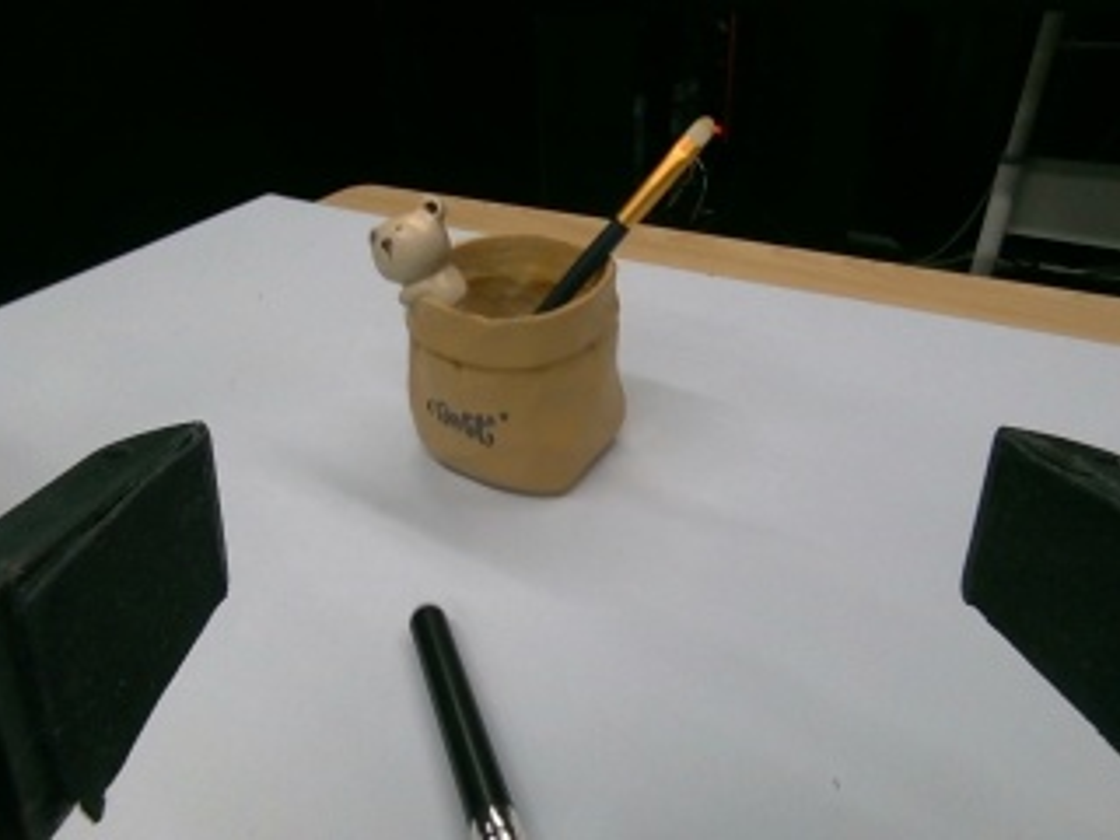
Q1. How wide is the cup, for grasping purposes?
A1. 8 cm.

Q2. Find the depth of the makeup brush.
A2. 27 cm.

Q3. What's the depth to the cup?
A3. 25 cm.

